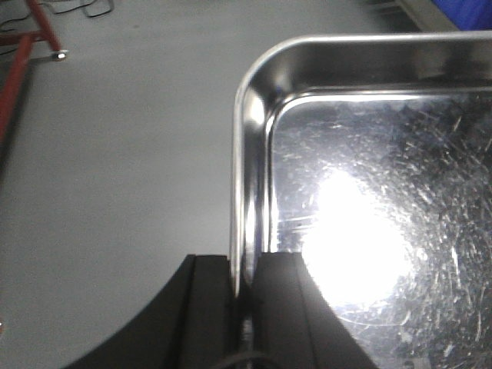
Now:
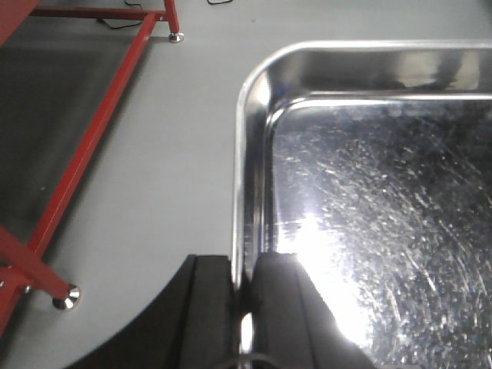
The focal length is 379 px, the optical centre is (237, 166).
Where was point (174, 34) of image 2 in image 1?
[57, 52]
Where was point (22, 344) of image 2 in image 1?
out of view
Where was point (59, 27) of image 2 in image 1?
out of view
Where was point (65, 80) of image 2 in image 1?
out of view
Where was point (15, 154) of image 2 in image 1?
out of view
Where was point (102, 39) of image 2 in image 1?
out of view
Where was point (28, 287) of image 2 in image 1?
out of view
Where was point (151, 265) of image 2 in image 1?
[71, 276]
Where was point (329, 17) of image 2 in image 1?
[205, 11]
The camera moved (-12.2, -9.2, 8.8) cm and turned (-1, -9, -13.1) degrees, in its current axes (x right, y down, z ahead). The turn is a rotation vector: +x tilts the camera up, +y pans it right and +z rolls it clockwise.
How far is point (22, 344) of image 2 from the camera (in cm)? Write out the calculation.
In image 1: out of view, so can't triangulate
Depth by eye ≈ 107.1 cm
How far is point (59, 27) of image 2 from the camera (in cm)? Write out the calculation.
In image 1: out of view, so can't triangulate
Depth by eye ≈ 203.4 cm
